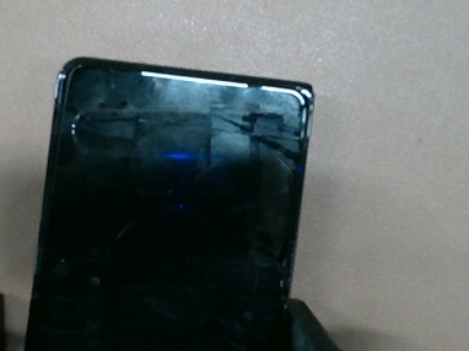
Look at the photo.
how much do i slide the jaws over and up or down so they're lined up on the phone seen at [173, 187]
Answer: 11mm to the right and 49mm up.
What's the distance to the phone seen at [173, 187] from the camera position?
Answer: The camera is 127mm from the phone seen at [173, 187].
